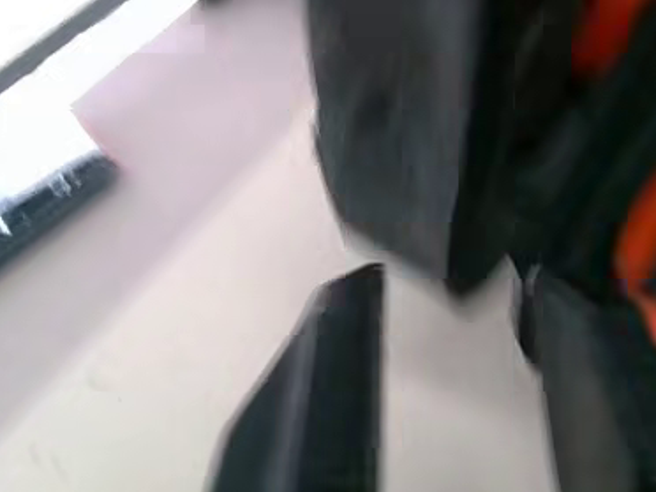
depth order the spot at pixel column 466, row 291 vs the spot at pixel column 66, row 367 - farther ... The spot at pixel column 66, row 367
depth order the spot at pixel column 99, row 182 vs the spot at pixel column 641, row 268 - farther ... The spot at pixel column 99, row 182
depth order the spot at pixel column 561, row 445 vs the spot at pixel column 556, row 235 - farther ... The spot at pixel column 556, row 235
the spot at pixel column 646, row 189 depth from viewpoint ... 12.1 cm
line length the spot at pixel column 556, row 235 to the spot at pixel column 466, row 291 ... 2.2 cm
